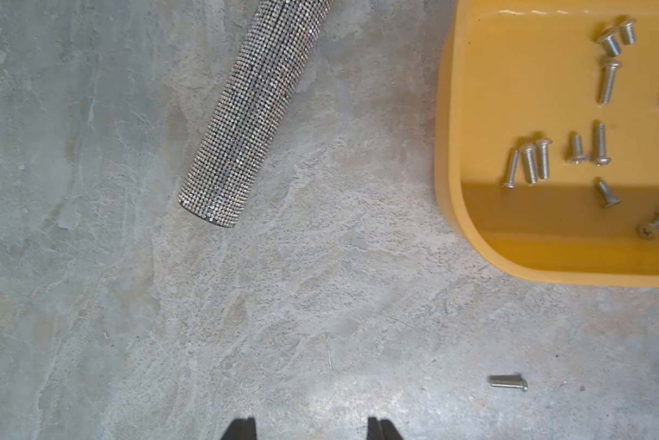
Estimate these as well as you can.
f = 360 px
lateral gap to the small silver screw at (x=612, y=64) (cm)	18.1 right
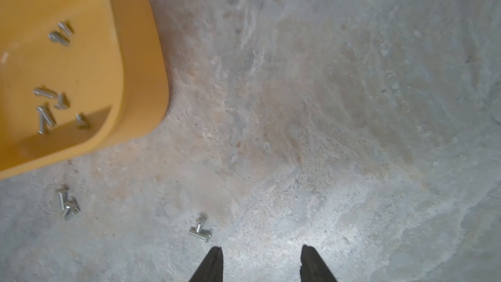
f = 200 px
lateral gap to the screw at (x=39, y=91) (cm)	25.8 left
